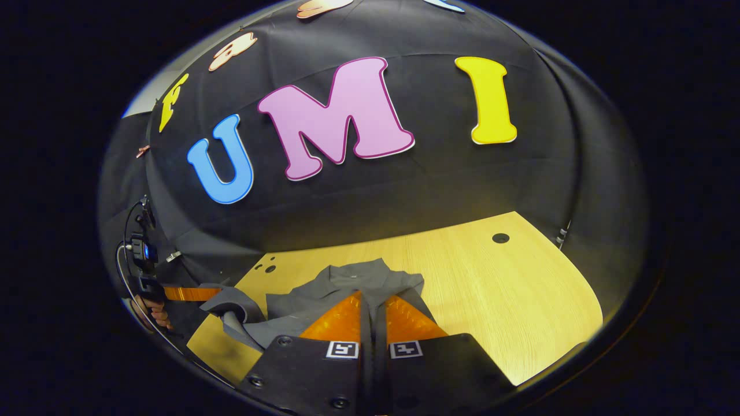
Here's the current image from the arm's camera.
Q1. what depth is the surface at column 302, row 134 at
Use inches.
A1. That's 16.2in.

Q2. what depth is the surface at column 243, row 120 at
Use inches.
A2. That's 14.9in.

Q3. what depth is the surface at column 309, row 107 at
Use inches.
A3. That's 14.4in.

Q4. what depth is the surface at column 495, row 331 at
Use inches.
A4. That's 8.0in.

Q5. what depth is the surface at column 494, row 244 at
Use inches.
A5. That's 16.9in.

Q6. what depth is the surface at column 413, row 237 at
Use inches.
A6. That's 23.5in.

